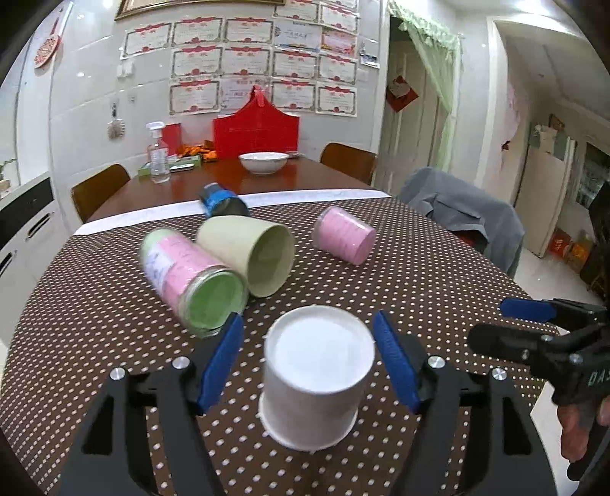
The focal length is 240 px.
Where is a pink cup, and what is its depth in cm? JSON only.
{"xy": [345, 240], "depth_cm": 29.6}
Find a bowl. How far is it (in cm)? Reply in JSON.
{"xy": [263, 162], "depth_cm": 69.5}
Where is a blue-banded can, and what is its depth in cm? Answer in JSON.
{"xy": [221, 200], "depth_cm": 33.4}
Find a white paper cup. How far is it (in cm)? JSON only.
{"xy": [314, 377], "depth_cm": 9.2}
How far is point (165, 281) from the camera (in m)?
0.181
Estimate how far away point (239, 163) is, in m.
0.912
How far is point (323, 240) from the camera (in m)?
0.312
